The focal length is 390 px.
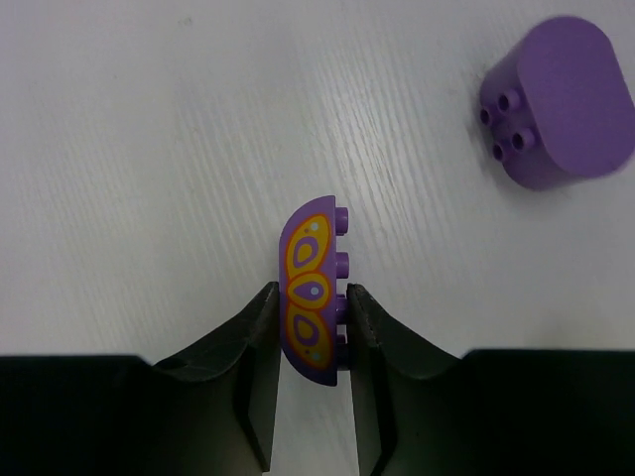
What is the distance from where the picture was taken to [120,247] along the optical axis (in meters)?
0.17

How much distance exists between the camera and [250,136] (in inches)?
6.61

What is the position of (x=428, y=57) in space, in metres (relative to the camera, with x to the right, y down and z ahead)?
(0.050, -0.079, 0.172)

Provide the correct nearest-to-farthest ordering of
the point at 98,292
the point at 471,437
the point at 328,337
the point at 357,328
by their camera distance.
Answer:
the point at 471,437, the point at 357,328, the point at 328,337, the point at 98,292

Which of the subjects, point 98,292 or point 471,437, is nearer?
point 471,437

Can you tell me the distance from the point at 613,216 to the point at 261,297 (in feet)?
0.53

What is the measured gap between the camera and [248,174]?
16.7cm

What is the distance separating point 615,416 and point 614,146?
0.480 feet

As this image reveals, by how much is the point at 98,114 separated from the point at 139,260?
0.07 metres

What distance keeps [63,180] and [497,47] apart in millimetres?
199

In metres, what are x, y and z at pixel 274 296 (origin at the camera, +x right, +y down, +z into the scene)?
(-0.013, 0.019, 0.127)

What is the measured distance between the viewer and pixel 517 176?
6.52 inches

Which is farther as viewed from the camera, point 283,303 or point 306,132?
point 306,132

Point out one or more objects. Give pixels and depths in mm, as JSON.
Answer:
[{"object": "plain purple rounded lego", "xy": [556, 99], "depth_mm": 140}]

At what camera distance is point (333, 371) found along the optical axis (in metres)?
0.13

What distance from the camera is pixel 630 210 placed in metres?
0.17

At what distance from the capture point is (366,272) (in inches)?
6.61

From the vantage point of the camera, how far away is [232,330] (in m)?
0.10
